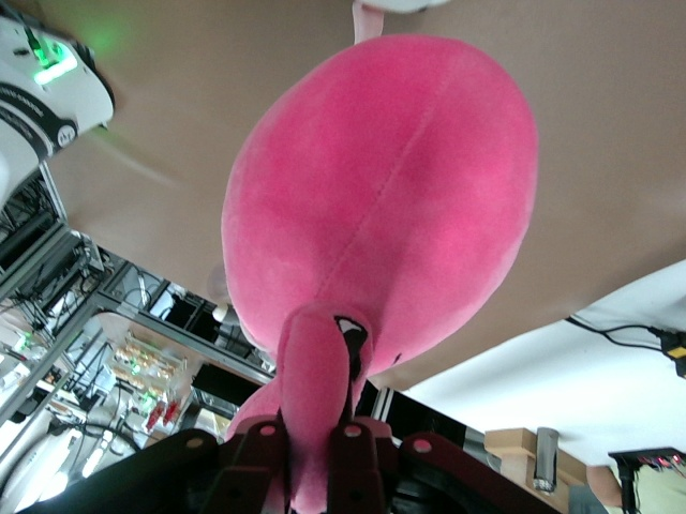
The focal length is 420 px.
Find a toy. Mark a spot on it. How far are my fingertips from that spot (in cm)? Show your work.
Where the fingertips would meet: pixel (320, 418), depth ≈ 16.4 cm
Toy: pixel (397, 205), depth ≈ 17.1 cm
Ahead = object depth - fingertip depth = 17.1 - 16.4 = 0.7 cm
Right of the fingertips ≈ 3.1 cm
Down from the fingertips ≈ -8.5 cm
Distance = √(ahead² + right² + down²) = √(0.7² + 3.1² + (-8.5)²) = 9.1 cm
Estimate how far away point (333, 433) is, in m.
0.119
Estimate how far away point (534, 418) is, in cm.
124.2
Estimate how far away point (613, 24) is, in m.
0.424
